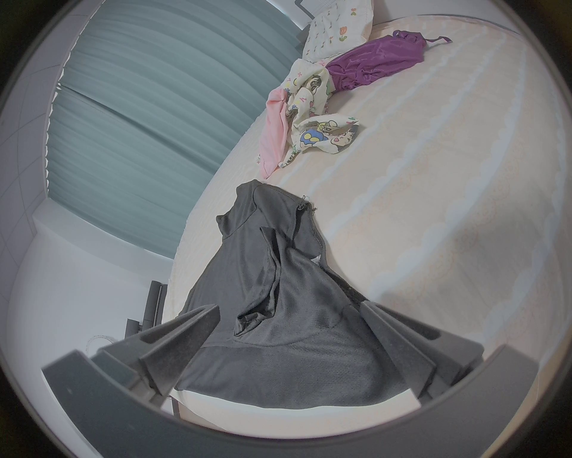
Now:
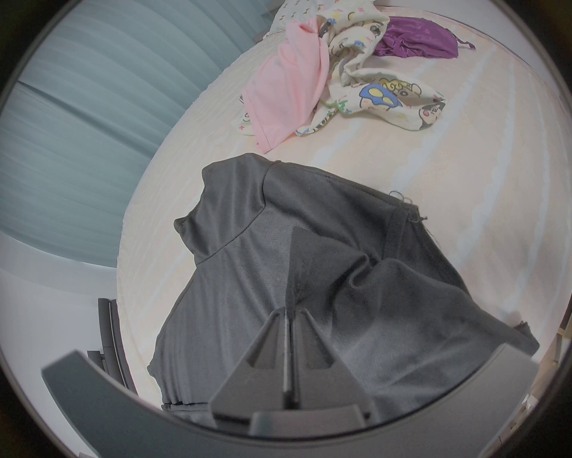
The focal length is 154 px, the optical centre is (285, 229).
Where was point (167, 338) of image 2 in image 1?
[196, 290]
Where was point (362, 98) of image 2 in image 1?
[301, 142]
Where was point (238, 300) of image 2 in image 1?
[234, 257]
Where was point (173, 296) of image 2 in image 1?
[207, 263]
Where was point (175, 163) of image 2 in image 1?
[226, 181]
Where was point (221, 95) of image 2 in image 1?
[260, 131]
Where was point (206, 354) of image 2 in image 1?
[212, 293]
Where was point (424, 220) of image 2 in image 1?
[315, 210]
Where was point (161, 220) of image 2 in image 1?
[212, 219]
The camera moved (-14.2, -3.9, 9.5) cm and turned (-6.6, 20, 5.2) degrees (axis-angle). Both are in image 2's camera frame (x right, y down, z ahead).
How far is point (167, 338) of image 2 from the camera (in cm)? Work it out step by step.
Match in image 1: (196, 290)
Lens distortion: too large to triangulate
Depth by eye ≈ 20.5 cm
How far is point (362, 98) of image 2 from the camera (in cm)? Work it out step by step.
Match in image 1: (301, 142)
Lens distortion: too large to triangulate
Depth by eye ≈ 11.4 cm
